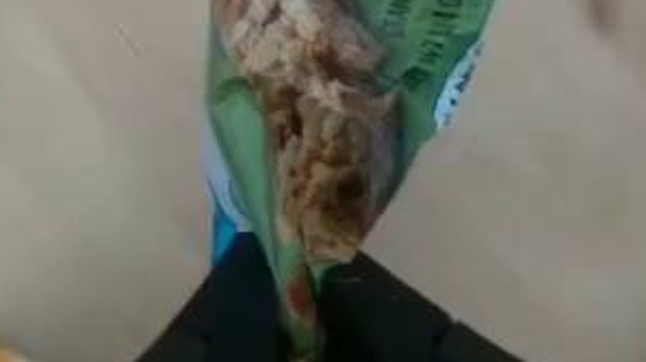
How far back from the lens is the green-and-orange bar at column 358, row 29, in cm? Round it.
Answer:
It's 9 centimeters away.
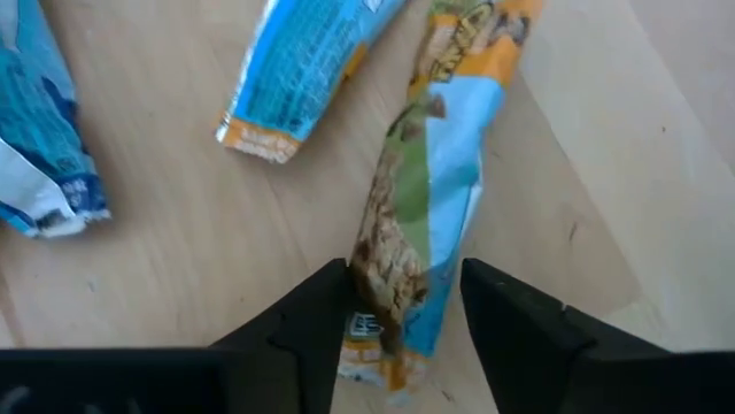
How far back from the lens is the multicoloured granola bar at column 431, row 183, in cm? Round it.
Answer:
It's 9 centimeters away.
